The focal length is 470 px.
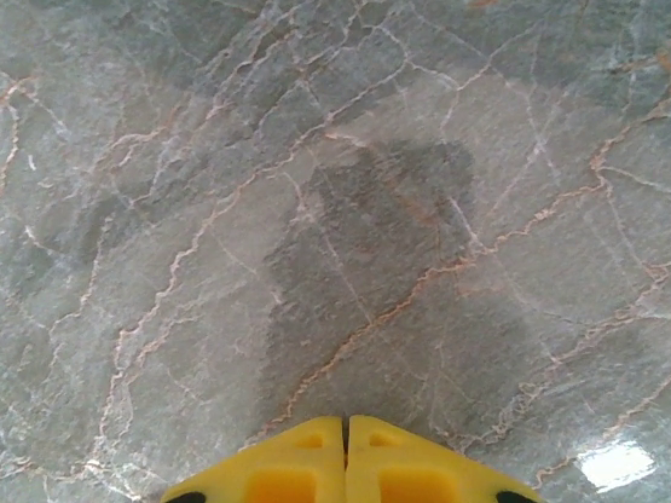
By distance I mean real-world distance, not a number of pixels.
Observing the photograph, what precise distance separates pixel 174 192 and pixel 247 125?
2.0 centimetres

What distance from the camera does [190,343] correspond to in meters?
0.098

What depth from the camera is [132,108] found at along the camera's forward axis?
0.307 ft

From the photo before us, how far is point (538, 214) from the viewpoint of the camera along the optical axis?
87mm

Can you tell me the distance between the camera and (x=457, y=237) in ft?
0.293

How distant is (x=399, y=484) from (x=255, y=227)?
5.3 centimetres

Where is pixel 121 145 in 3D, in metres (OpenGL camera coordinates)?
(-0.042, 0.021, -0.095)

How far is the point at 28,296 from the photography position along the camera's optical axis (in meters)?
0.100

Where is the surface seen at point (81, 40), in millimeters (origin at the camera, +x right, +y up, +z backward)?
(-49, 41, -93)

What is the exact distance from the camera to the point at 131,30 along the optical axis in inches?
3.62

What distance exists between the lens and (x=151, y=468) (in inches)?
4.00

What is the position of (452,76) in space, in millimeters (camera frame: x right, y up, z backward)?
(21, 32, -86)

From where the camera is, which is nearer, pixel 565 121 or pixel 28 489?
pixel 565 121

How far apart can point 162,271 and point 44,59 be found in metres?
0.047

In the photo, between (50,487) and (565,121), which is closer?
(565,121)

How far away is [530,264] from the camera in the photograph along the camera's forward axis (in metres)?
0.088

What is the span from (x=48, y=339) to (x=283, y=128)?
0.067 metres

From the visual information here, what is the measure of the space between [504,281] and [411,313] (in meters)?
0.019

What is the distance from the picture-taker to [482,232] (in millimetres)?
89
